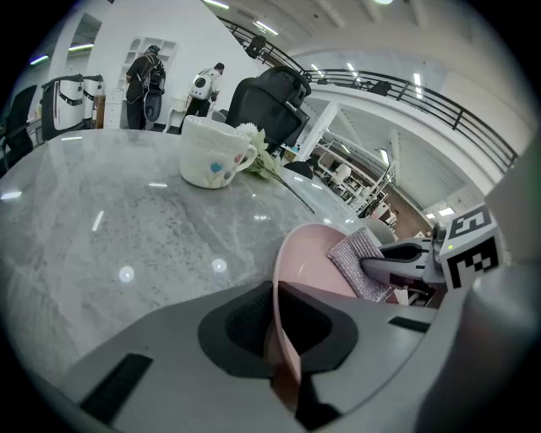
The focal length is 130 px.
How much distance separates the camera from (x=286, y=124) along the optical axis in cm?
68.0

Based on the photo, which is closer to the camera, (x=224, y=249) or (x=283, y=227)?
(x=224, y=249)

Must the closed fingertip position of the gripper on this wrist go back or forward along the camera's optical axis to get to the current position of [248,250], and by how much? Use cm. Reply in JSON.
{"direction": "forward", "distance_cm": 3.0}

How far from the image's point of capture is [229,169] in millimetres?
174

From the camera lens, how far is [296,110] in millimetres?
570

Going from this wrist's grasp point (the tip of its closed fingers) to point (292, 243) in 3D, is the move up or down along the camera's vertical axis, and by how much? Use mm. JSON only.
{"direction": "up", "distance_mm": 23}

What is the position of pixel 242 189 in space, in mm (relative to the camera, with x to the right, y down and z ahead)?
(-56, -52, 227)

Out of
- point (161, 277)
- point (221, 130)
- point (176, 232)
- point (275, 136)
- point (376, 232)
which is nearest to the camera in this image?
point (161, 277)

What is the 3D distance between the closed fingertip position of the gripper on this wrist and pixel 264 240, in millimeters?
62

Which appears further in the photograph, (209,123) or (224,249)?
(209,123)

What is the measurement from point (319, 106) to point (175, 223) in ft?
16.69

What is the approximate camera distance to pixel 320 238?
0.19 meters

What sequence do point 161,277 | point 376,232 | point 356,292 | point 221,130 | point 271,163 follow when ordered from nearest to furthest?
point 161,277
point 356,292
point 221,130
point 271,163
point 376,232

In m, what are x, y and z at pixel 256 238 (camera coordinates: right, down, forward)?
(-0.021, 0.026, 0.159)

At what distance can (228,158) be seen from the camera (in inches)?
6.21

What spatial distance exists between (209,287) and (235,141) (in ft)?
0.53

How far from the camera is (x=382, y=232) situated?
61.5cm

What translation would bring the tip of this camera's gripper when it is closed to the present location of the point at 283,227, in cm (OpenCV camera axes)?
(0.9, -3.8, 9.4)

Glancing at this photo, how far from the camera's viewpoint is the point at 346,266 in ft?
0.58

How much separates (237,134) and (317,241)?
0.22 meters

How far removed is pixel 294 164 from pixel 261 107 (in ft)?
5.01

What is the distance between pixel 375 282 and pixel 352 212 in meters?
0.52

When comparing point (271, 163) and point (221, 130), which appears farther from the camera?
point (271, 163)

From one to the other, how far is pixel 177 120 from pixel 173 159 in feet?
11.92

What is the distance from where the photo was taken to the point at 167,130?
2.12 m

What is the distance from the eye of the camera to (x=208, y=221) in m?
0.14

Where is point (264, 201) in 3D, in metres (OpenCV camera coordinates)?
(-0.016, -0.031, 0.234)
